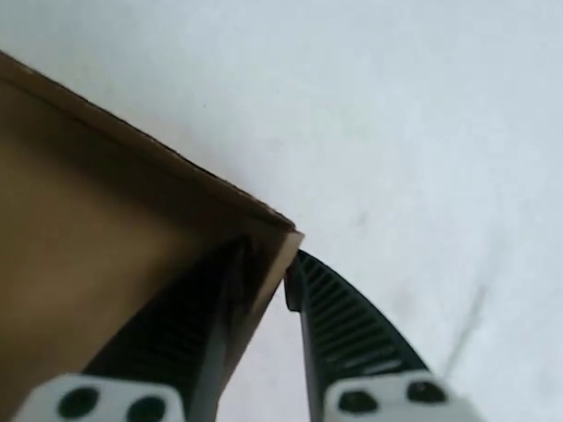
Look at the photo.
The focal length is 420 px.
[INFO] sensor-to-point at (x=232, y=172) distance: 163 mm
[INFO] farther from lens, the point at (x=33, y=87) or the point at (x=165, y=355): The point at (x=33, y=87)
[INFO] Euclidean distance the point at (x=247, y=351) to the point at (x=165, y=355): 77 mm
[INFO] depth of the point at (x=86, y=200): 154 mm
[INFO] the point at (x=25, y=366) camera distance: 152 mm
[INFO] straight-line distance the point at (x=33, y=87) to the point at (x=509, y=93): 186 mm
[INFO] depth of the point at (x=247, y=351): 160 mm
[INFO] the point at (x=509, y=93) depth from viewpoint: 177 mm
